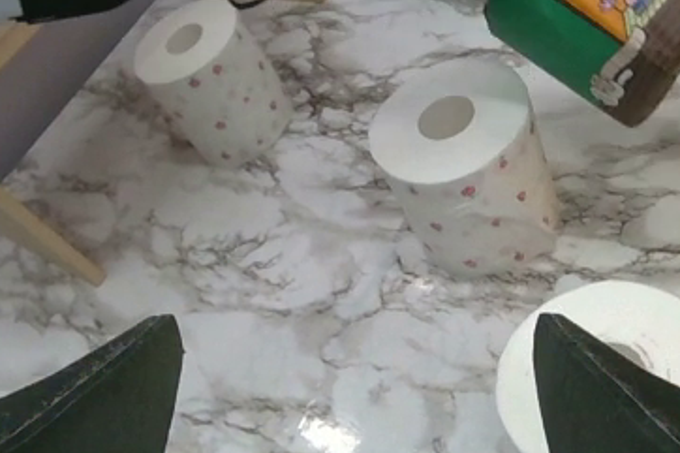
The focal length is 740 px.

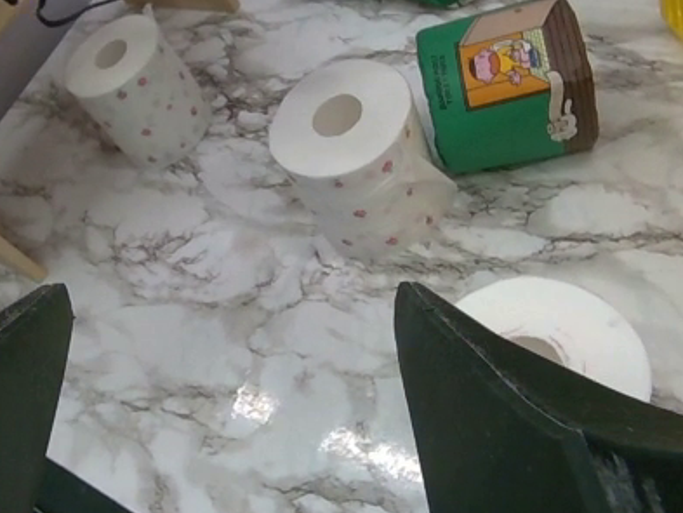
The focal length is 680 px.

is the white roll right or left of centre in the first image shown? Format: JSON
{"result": "left"}
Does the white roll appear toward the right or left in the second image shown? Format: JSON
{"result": "left"}
